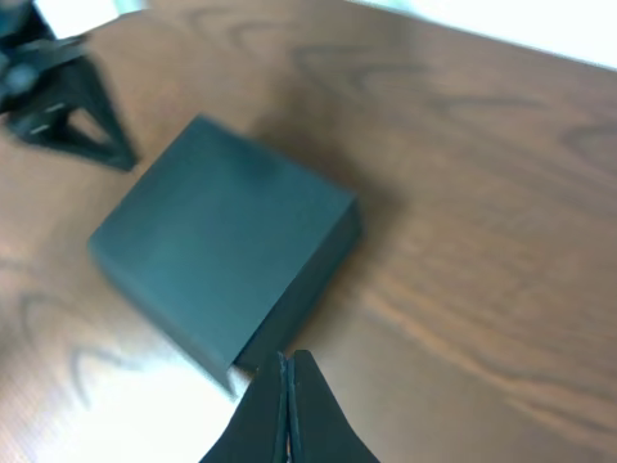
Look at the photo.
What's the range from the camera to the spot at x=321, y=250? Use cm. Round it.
Depth: 37 cm.
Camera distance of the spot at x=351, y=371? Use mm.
Close to 403 mm.
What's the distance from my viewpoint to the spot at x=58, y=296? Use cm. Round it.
Approximately 51 cm.
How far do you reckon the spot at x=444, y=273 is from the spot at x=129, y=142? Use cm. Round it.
It comes to 31 cm.
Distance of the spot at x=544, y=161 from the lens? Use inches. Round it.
It's roughly 17 in from the lens.
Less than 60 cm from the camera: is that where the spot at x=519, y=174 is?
yes
